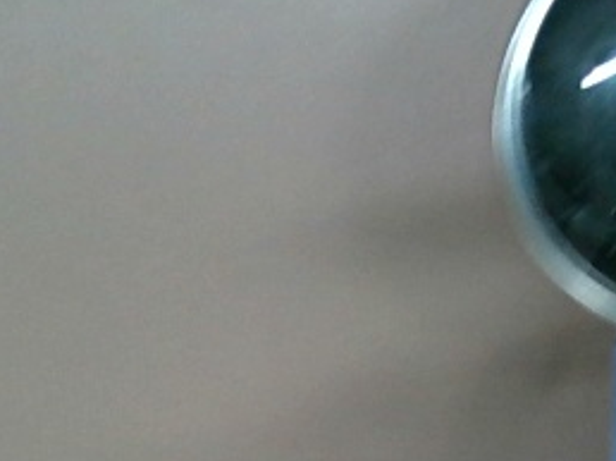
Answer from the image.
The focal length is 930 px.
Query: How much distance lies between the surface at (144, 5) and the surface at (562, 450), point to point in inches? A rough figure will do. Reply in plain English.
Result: Around 12 in.
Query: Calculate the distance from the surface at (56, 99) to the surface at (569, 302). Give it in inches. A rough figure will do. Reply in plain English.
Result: Just about 10 in.
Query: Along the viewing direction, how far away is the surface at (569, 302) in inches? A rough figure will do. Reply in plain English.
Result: Looks like 18 in.
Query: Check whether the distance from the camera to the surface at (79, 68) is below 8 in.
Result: No
